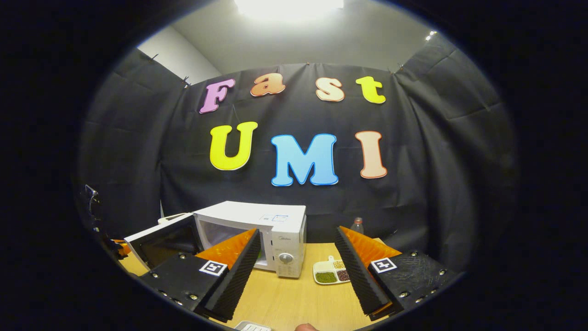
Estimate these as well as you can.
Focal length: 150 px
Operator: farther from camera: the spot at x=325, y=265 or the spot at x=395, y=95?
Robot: The spot at x=395, y=95
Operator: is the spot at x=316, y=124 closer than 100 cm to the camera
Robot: Yes
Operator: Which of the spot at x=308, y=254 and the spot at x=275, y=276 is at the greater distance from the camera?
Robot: The spot at x=308, y=254
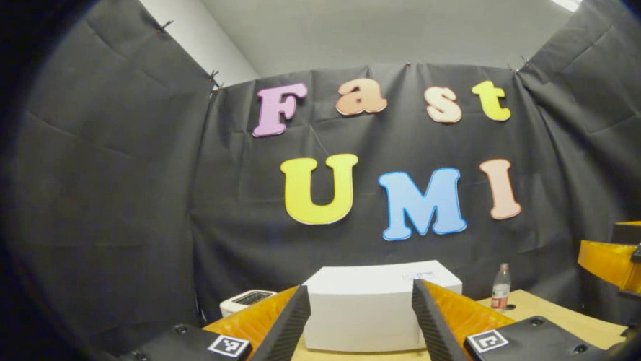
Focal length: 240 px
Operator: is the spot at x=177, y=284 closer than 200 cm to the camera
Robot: Yes
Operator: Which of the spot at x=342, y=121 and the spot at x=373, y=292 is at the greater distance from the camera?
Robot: The spot at x=342, y=121
